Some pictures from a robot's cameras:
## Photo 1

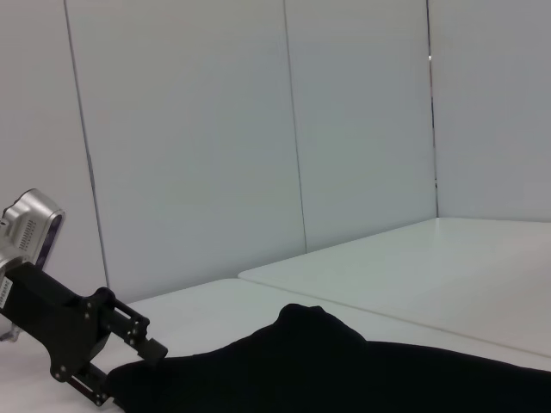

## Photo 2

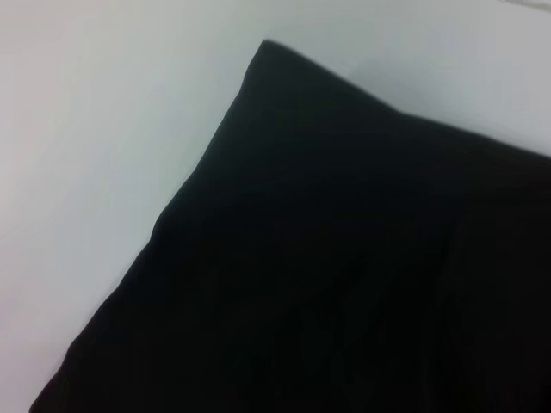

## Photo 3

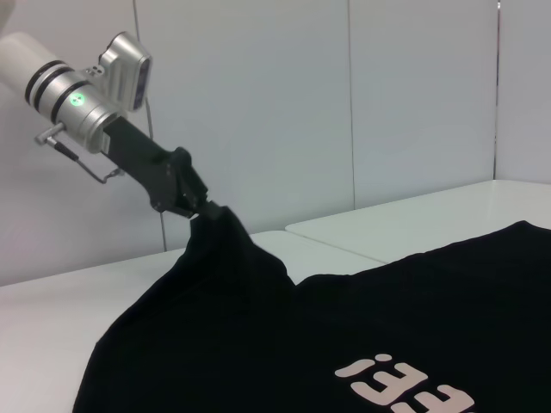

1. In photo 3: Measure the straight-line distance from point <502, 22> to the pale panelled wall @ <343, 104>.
429 mm
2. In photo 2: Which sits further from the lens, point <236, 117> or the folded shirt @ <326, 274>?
point <236, 117>
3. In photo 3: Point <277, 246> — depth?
801 mm
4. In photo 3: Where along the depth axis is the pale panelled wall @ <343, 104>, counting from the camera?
963 mm
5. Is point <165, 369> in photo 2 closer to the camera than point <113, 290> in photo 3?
yes
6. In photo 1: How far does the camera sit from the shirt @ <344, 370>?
472 mm
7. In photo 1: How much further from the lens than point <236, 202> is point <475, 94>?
193 mm
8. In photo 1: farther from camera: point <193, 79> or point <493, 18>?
point <493, 18>
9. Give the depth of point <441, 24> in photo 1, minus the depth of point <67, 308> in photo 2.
834 mm
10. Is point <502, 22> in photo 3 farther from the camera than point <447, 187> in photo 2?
yes
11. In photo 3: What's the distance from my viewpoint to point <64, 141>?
733 mm
